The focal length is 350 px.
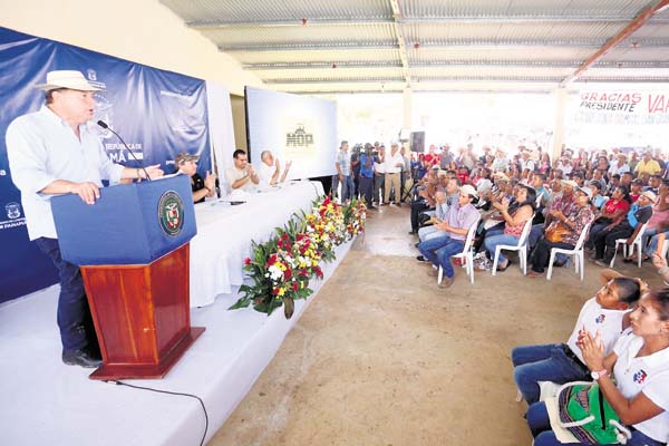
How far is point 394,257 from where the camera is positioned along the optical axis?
508 centimetres

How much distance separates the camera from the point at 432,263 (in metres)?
4.55

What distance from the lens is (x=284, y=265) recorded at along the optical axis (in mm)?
2729

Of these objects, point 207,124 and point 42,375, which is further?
point 207,124

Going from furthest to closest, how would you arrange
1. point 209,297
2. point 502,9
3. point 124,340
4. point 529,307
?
point 502,9 → point 529,307 → point 209,297 → point 124,340

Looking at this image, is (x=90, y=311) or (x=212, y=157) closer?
(x=90, y=311)

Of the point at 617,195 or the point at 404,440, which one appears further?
the point at 617,195

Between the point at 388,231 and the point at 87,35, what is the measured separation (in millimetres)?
5298

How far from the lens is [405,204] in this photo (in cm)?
936

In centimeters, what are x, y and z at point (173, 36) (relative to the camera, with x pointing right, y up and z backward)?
(-294, 341, -645)

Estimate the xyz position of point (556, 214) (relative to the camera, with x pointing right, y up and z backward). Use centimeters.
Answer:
(273, 10, -434)

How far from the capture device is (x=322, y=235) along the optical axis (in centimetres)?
375

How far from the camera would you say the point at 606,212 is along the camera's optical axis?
204 inches

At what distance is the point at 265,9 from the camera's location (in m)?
6.41

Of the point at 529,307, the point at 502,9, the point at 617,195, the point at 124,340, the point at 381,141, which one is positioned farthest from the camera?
the point at 381,141

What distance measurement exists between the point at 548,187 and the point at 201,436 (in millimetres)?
6413

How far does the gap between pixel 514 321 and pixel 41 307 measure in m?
4.03

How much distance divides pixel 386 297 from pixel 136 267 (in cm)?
263

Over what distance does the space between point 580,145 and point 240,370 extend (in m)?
14.6

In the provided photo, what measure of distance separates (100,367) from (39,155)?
112 cm

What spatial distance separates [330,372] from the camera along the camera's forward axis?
2500 millimetres

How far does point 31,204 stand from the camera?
1.71 m

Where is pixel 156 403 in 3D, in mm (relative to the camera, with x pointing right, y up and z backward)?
(-857, -867, -1703)
